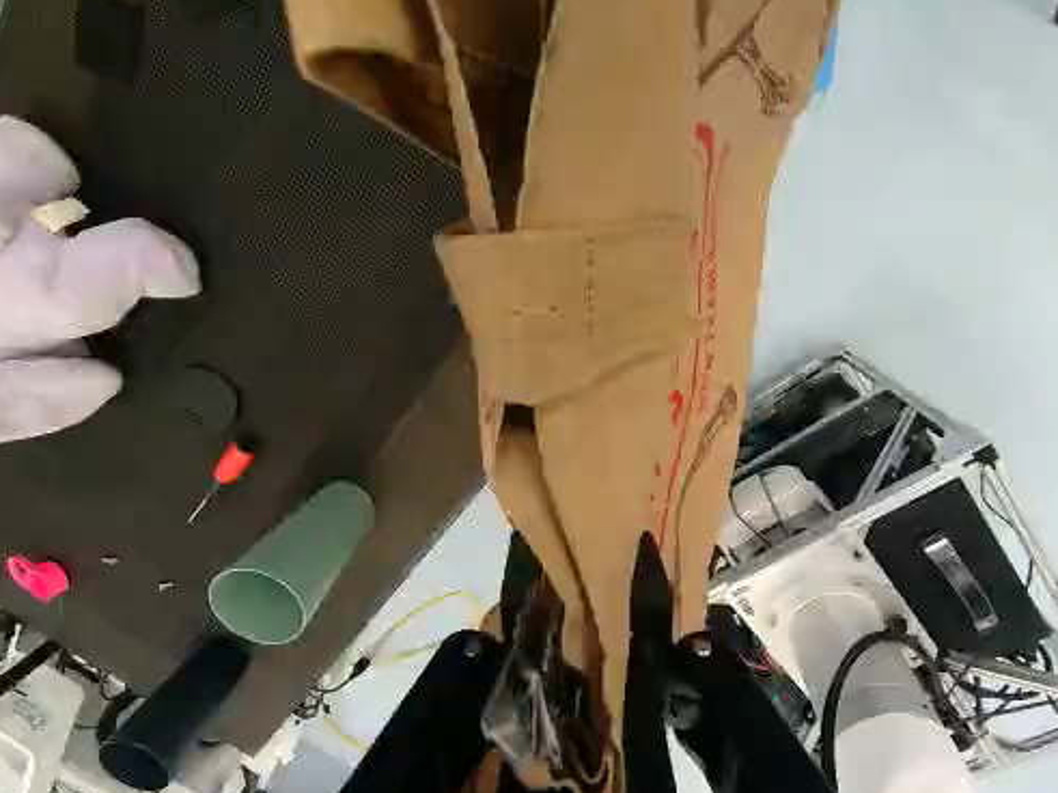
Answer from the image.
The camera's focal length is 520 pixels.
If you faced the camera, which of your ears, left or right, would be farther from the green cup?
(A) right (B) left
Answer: (B) left
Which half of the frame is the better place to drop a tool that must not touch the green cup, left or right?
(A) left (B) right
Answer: (B) right
